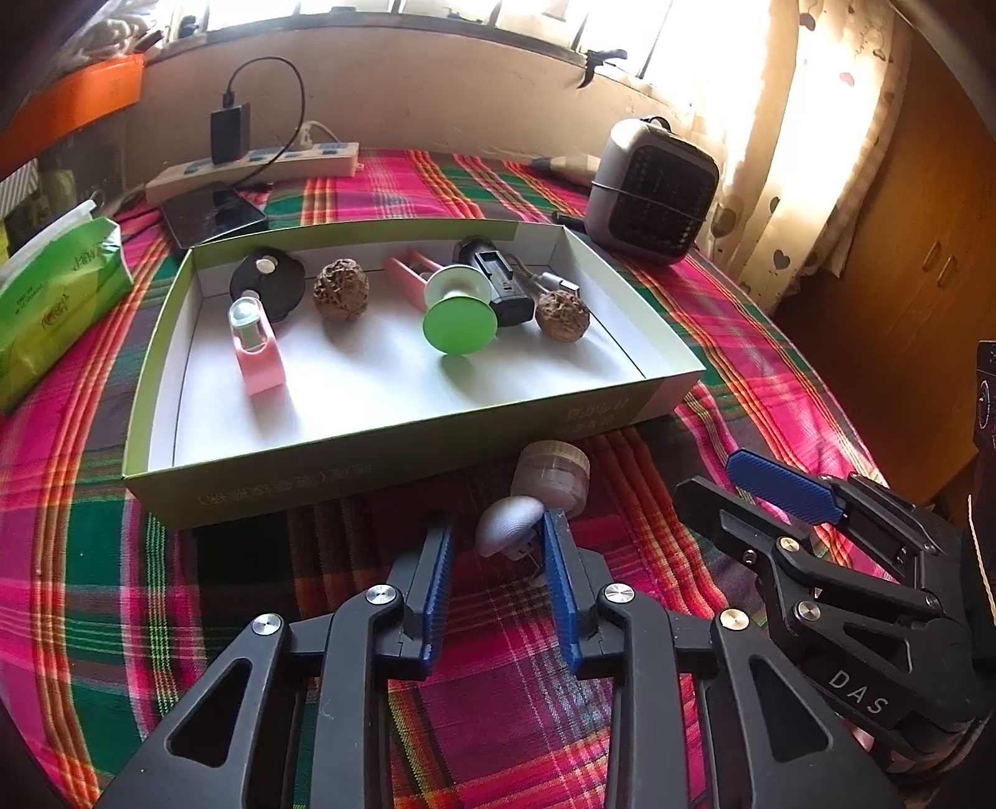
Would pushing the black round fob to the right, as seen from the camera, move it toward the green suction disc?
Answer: Yes.
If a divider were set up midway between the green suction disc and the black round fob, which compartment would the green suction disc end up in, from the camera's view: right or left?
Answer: Right.
